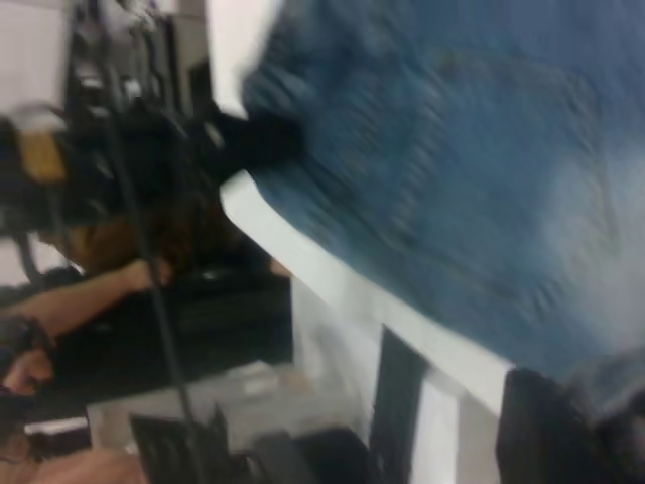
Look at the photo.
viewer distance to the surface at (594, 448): 4 in
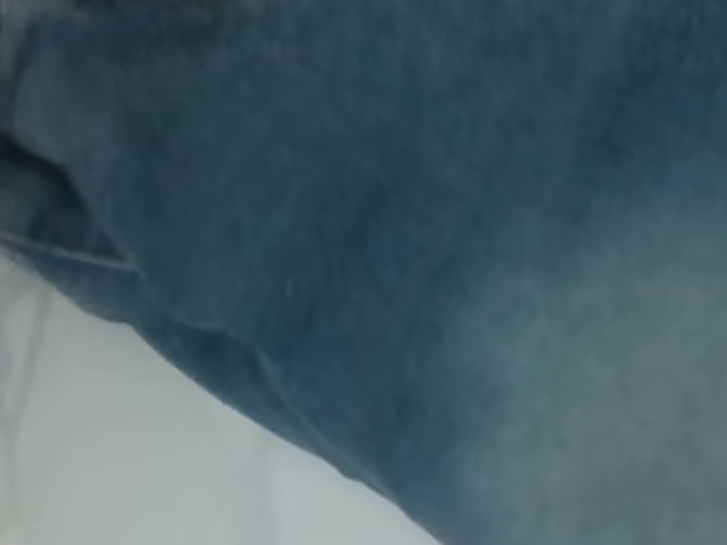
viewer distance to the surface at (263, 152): 12 in
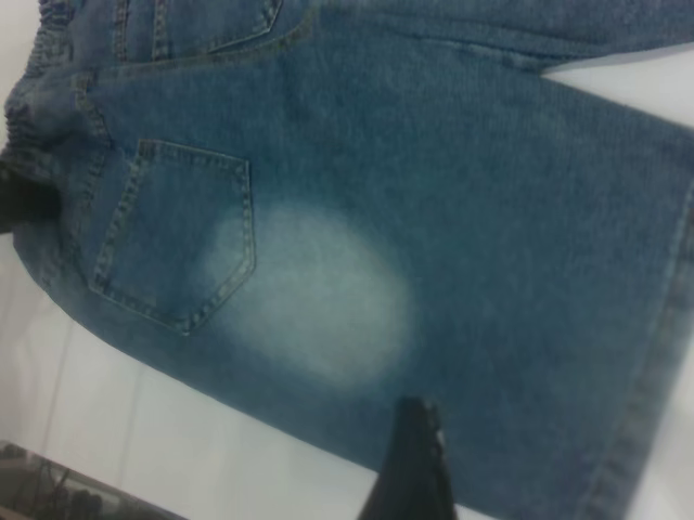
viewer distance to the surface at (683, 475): 11 in
